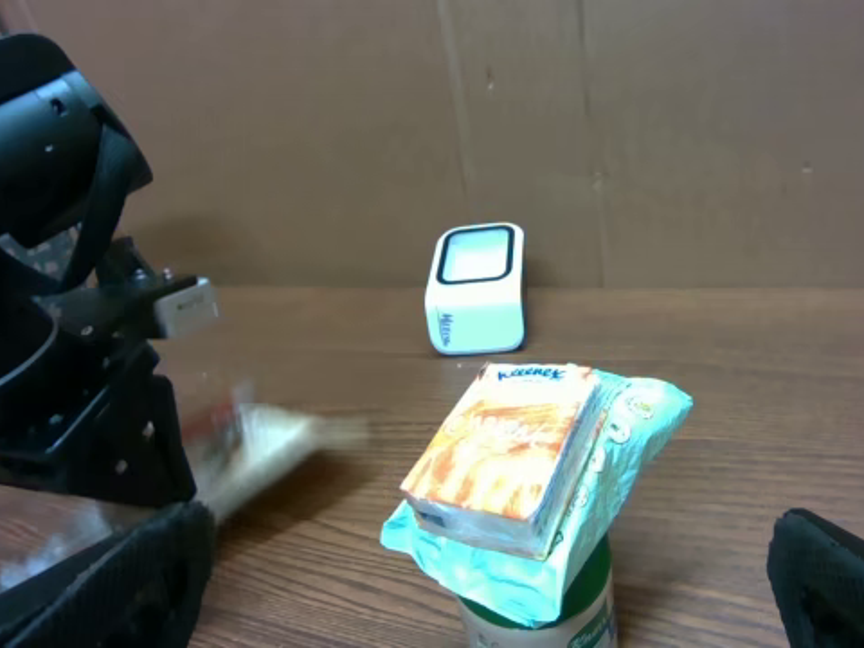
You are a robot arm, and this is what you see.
> To aim straight at the green-lidded jar at <584, 611>, how far up or down in the tool frame should the gripper travel?
a) up: 11.6 centimetres
b) down: 11.6 centimetres
b
> So is the green-lidded jar at <584, 611> left of the fingers, or right of them?
a) right
b) left
a
> How far ahead of the fingertips is the green-lidded jar at <584, 611>, measured along the gripper's pointing direction?
a) 15.0 centimetres
b) 8.0 centimetres
b
